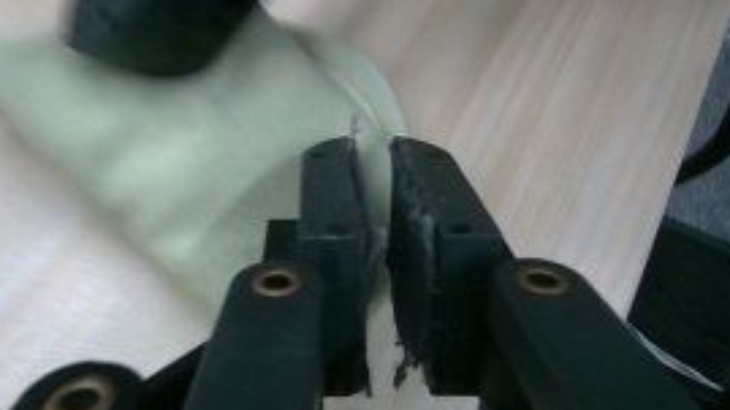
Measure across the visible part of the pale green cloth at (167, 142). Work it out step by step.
Physical size ≈ 4.6 cm
Opposite edges: (103, 208), (282, 26)
Apparent size = √((282 - 103)² + (208 - 26)²) = 255 px
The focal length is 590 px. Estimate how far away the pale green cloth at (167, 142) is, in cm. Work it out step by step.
Distance from the camera = focal length · physical size / apparent size = 590 · 4.6 / 255 = 10.6 cm
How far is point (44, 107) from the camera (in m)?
0.097
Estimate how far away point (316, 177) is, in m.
0.085
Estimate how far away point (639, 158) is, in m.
0.148
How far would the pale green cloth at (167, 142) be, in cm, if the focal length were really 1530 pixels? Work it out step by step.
Distance from the camera = focal length · physical size / apparent size = 1530 · 4.6 / 255 = 27.6 cm
